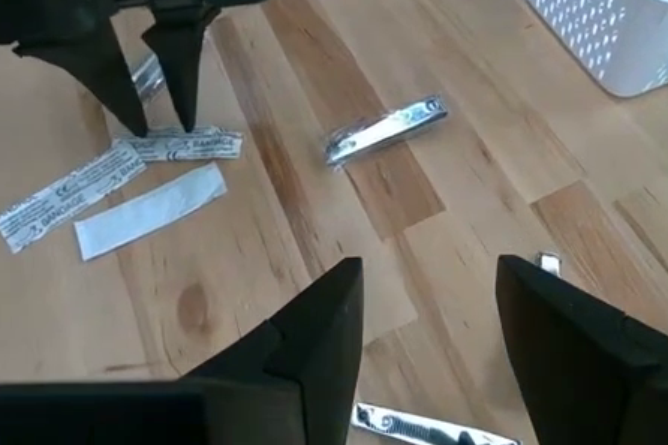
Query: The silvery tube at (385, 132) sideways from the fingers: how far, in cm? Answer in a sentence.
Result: The lateral offset of the silvery tube at (385, 132) from the gripper fingertips is 1.3 cm to the left.
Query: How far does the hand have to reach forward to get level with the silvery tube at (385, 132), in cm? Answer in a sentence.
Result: The forward offset of the silvery tube at (385, 132) from the gripper's fingertips along the gripper's axis is 20.3 cm.
